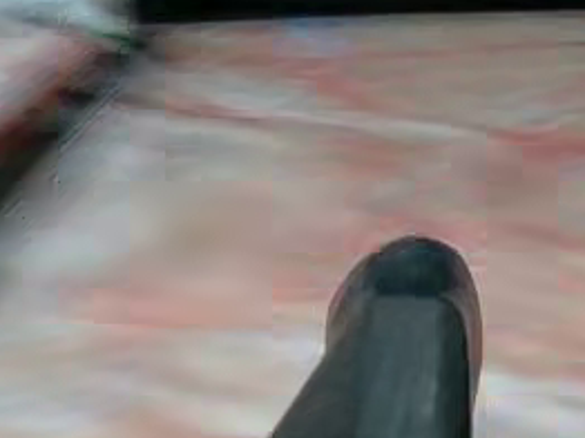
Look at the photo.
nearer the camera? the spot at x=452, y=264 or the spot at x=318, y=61 the spot at x=452, y=264
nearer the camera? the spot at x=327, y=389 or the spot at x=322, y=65 the spot at x=327, y=389
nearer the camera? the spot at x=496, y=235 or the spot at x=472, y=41 the spot at x=496, y=235
